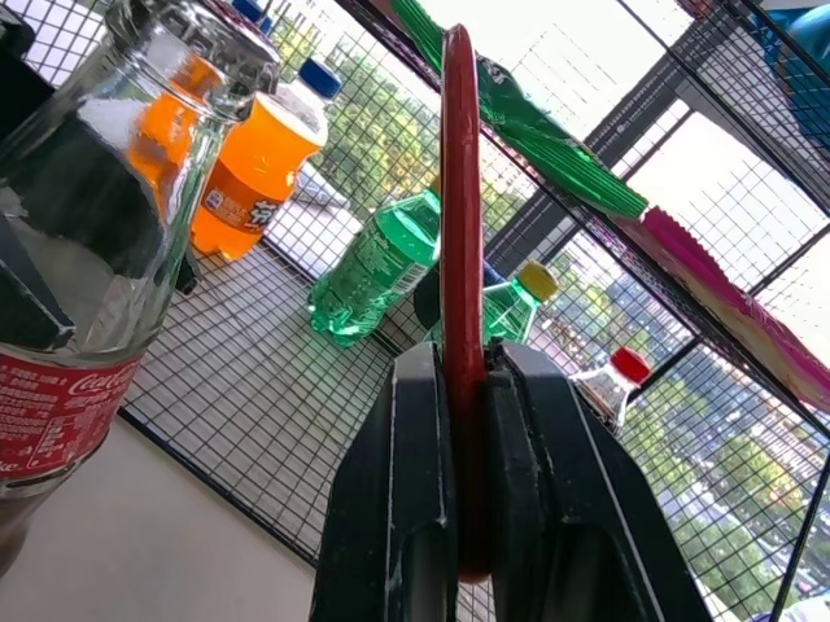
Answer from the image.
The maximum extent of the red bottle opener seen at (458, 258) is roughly 0.092 meters.
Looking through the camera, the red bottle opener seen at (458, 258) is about 0.082 meters away.
